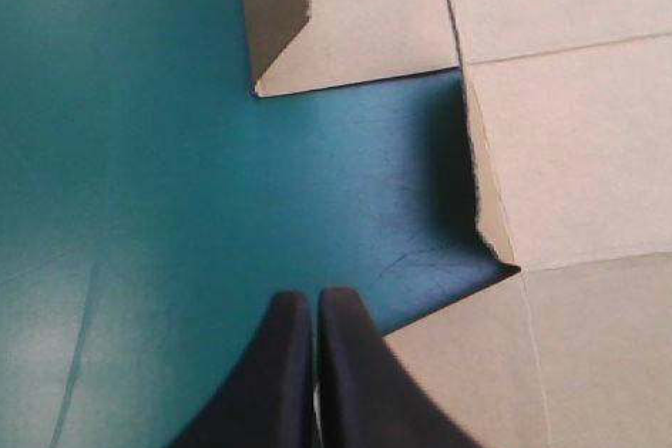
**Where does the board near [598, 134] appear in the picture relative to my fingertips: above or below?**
In the picture, the board near [598, 134] is above the fingertips.

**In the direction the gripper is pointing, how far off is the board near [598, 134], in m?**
It's 0.208 meters.

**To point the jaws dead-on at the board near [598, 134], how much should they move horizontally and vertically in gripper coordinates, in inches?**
You'd move 5.3 inches right and 1.4 inches down.

